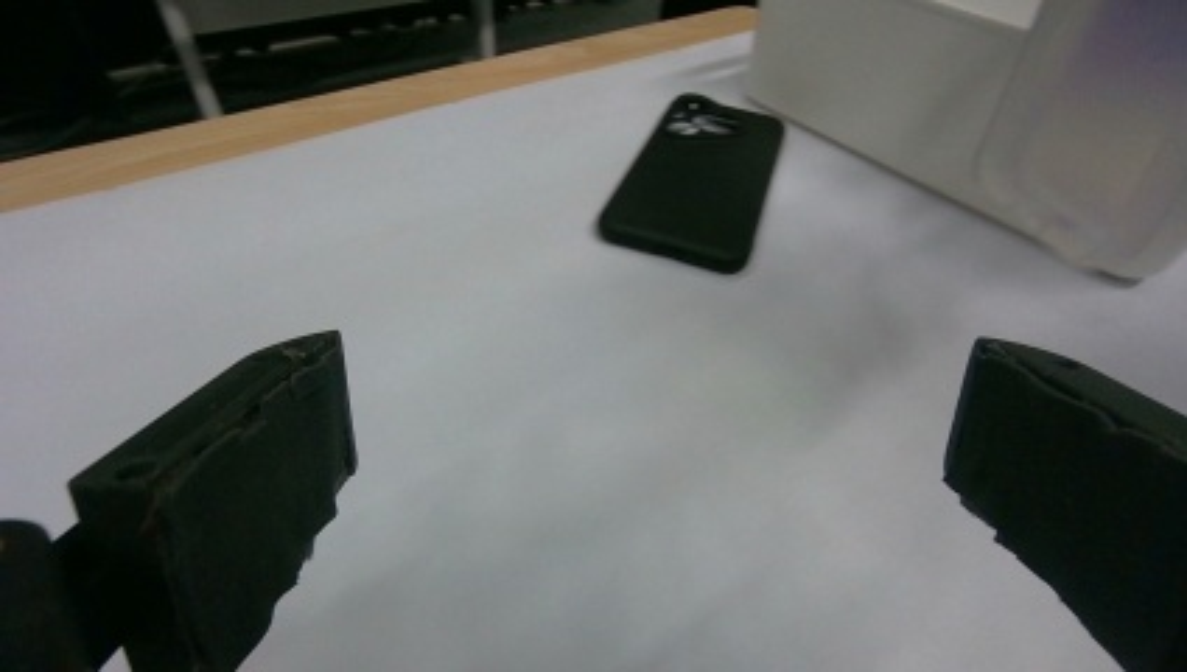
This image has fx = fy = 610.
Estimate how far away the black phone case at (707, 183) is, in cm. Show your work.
True span ≈ 7.2 cm
Opposite edges: (635, 163), (764, 199)
Span in the image = √((764 − 635)² + (199 − 163)²) = 134 px
Depth = focal length × true span / span in the image = 610 × 7.2 / 134 = 32.8 cm
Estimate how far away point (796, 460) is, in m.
0.218
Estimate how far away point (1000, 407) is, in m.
0.082
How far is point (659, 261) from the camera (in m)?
0.291
